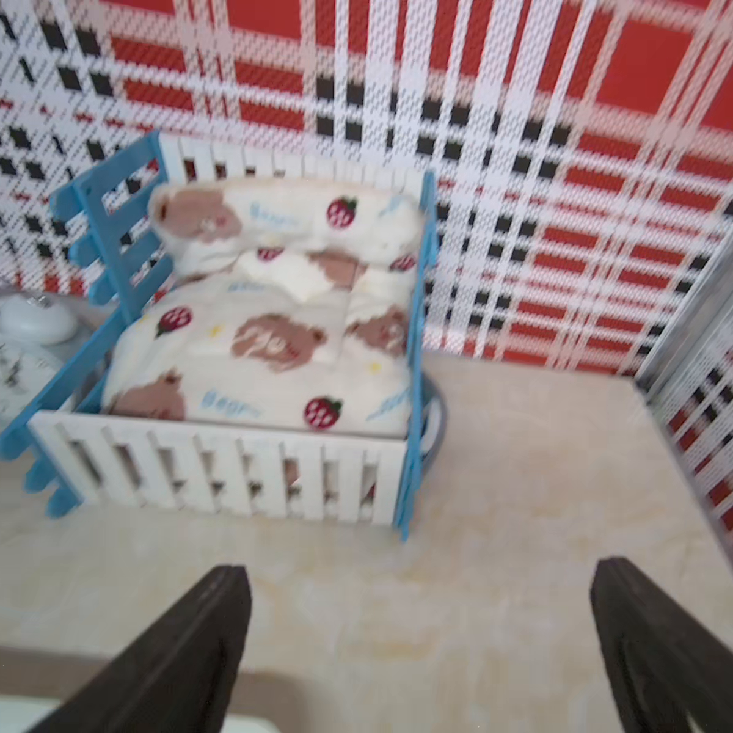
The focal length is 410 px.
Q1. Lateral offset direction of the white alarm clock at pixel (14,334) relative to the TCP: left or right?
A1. left

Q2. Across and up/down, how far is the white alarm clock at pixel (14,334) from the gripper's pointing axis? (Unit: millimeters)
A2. 326 left, 42 down

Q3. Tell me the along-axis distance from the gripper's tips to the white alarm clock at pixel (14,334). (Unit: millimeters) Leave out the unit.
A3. 241

